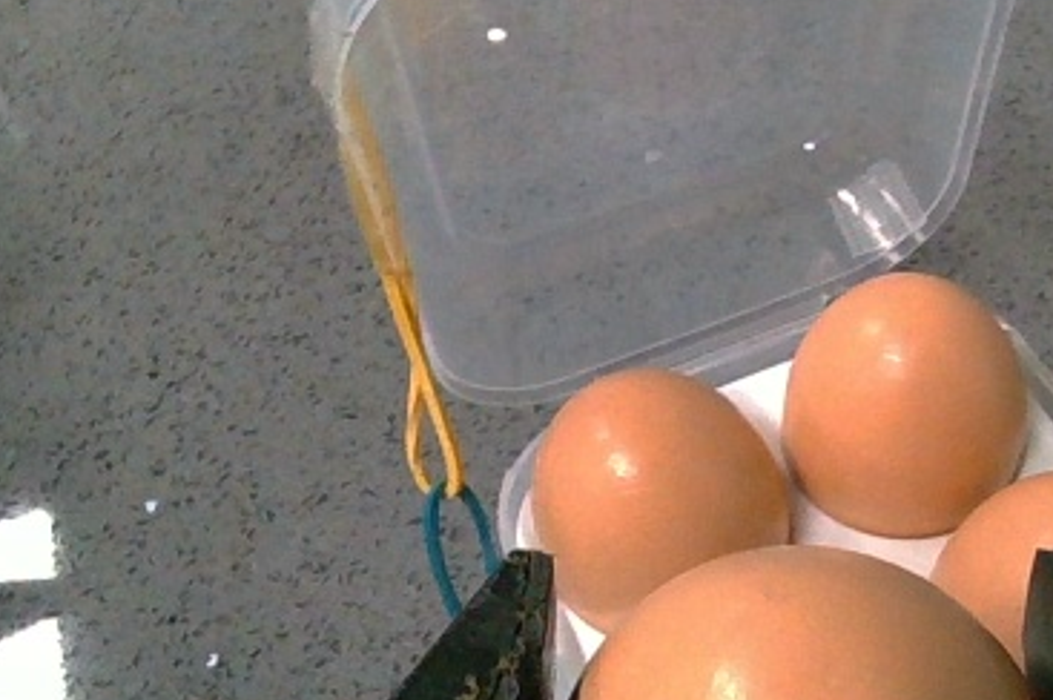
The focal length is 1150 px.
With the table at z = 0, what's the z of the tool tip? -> 10.2 centimetres.
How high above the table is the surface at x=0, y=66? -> 0.0 centimetres.
